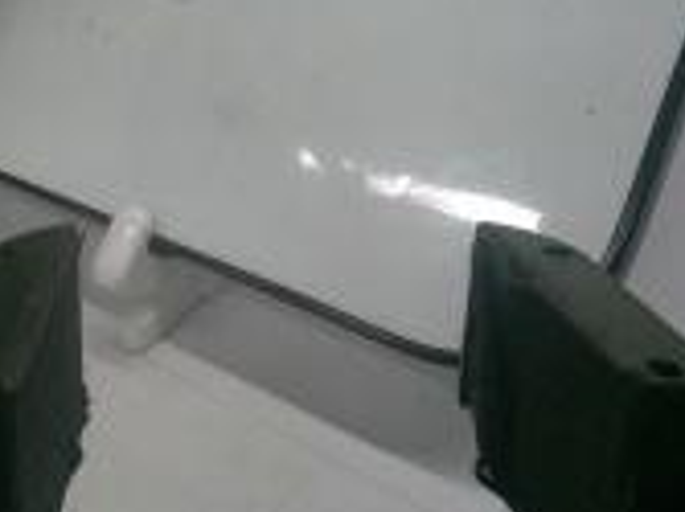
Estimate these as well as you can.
Prompt: Estimate the distance from the camera to the small white clip @ (x=125, y=256).
Response: Around 223 mm.

Prompt: what depth is the spot at (x=420, y=509) at
Response: Around 199 mm.

Prompt: What's the camera depth reading for the spot at (x=186, y=88)?
Response: Around 235 mm.

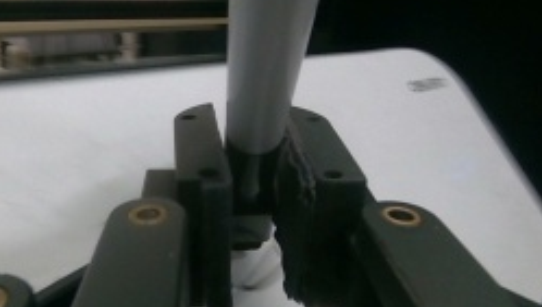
Prompt: Estimate the distance from the camera to the spot at (x=471, y=105).
Response: Around 235 mm.

Prompt: what depth is the spot at (x=362, y=18) at
Response: Around 1255 mm.

Prompt: What's the camera depth reading for the spot at (x=521, y=201)?
Response: Around 217 mm.

